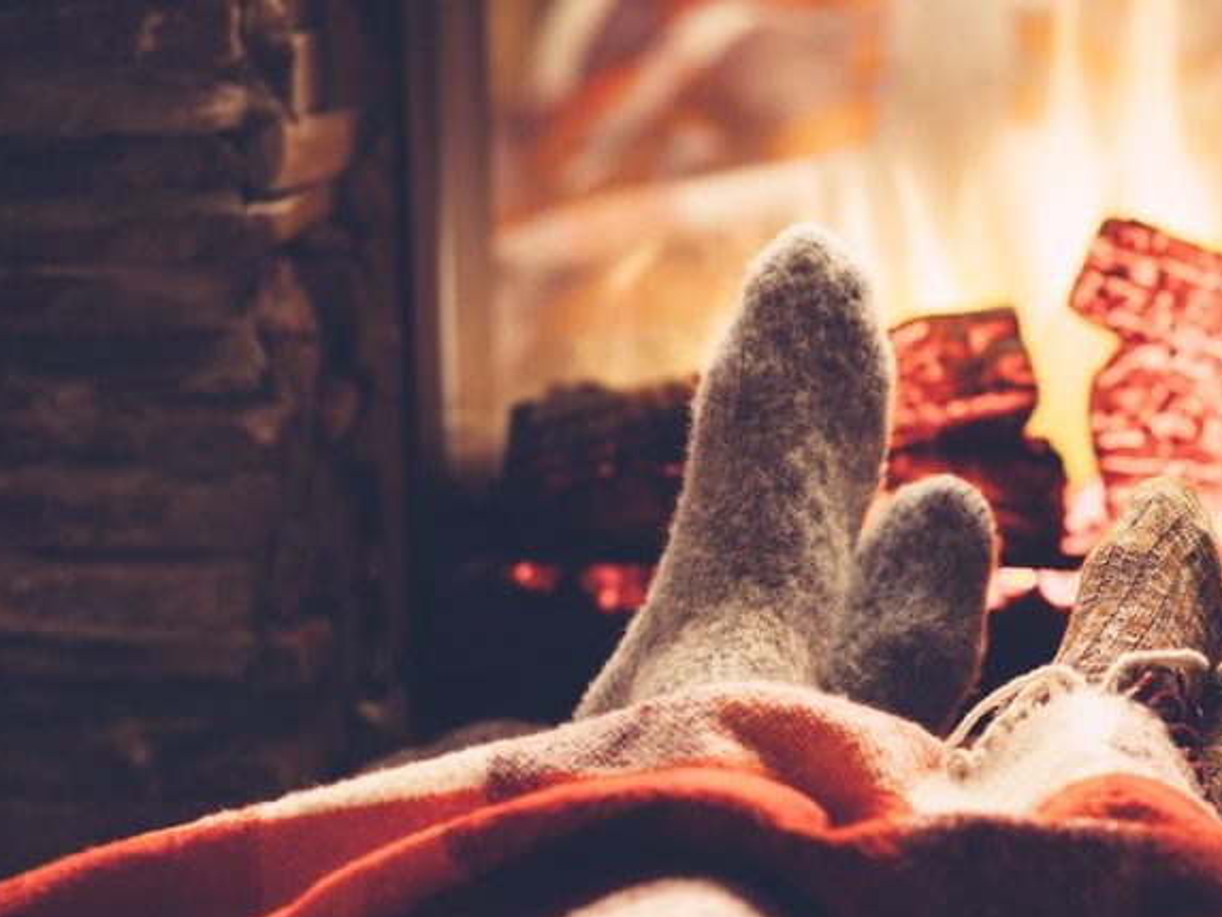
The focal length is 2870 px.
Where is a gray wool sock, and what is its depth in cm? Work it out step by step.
Pixel: (768, 483)
Endpoints: (700, 683), (841, 248)
Span in pixels = √((841 - 700)² + (683 - 248)²) = 457 px
Physical span ≈ 22.5 cm
Depth = focal length × physical span / span in pixels = 2870 × 22.5 / 457 = 141.3 cm
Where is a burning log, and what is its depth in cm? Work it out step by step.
Pixel: (640, 446)
Endpoints: (504, 480), (1033, 408)
Span in pixels = √((1033 - 504)² + (480 - 408)²) = 534 px
Physical span ≈ 33.0 cm
Depth = focal length × physical span / span in pixels = 2870 × 33.0 / 534 = 177.4 cm
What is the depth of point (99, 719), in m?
1.663
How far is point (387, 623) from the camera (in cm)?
180.2
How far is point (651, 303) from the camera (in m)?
1.793
